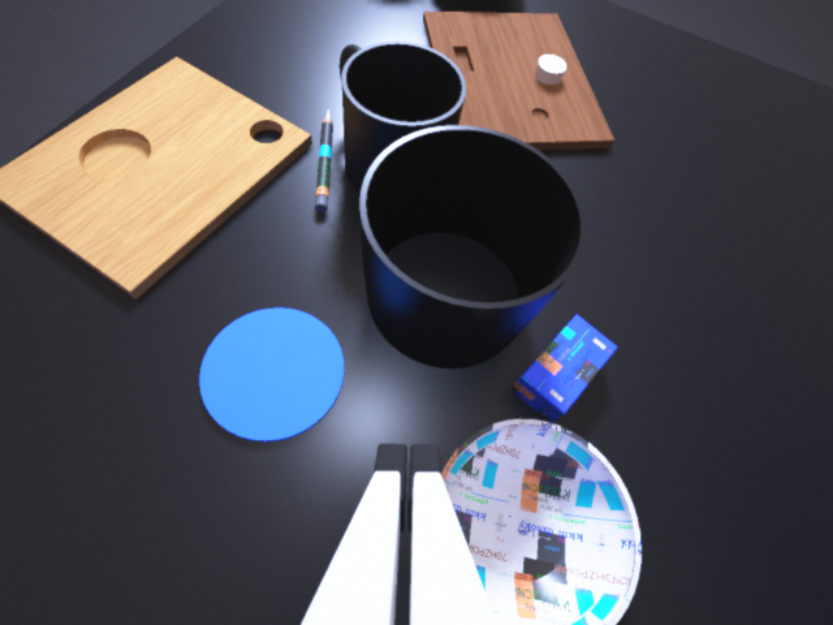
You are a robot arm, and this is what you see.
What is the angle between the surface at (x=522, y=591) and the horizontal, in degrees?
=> 33 deg
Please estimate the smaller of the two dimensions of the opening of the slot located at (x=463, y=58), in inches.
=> 0.6 in
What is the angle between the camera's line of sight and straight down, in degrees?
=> 28 deg
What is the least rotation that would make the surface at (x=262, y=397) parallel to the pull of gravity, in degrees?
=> 90 deg
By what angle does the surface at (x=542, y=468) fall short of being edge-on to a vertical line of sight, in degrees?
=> 55 deg
